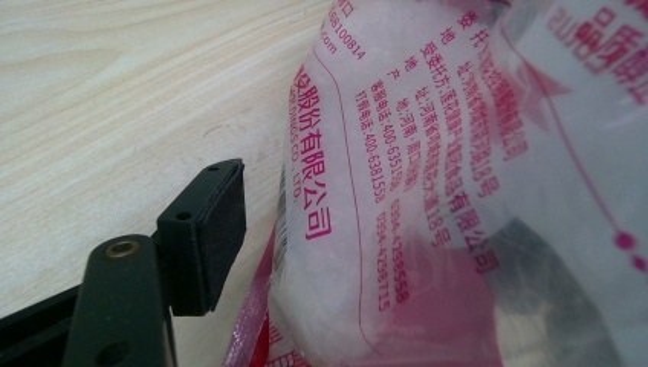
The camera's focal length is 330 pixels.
**Tell me whether the spot at <204, 303> is closer to the camera than the spot at <35, 54>.**
yes

**Please identify which of the spot at <275, 86> and the spot at <170, 126> is nearest the camera.**
spot at <170, 126>

**What's the depth to the spot at <115, 78> in cm? Number only.**
14.3

